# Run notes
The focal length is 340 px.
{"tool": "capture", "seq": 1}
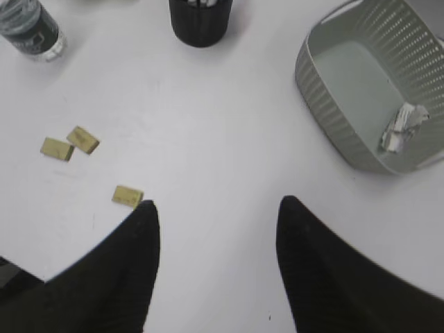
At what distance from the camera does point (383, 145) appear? about 456 millimeters
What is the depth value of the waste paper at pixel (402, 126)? about 452 millimeters
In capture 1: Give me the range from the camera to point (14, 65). about 440 millimeters
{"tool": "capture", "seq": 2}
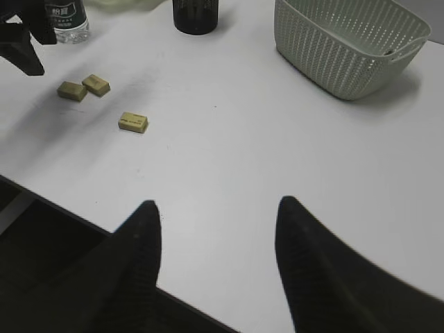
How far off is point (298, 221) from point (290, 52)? about 470 millimeters
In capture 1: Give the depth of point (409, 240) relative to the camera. about 456 millimeters
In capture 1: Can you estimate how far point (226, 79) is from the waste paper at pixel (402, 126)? about 240 millimeters
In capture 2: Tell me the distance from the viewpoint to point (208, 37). about 582 millimeters
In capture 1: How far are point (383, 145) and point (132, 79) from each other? about 344 millimeters
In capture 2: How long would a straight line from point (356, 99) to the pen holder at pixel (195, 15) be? about 287 millimeters
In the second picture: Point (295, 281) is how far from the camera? about 100 millimeters
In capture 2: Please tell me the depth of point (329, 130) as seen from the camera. about 463 millimeters
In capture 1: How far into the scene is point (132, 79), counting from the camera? about 451 millimeters
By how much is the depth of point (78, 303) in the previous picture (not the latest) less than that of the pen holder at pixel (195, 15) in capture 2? 496 millimeters
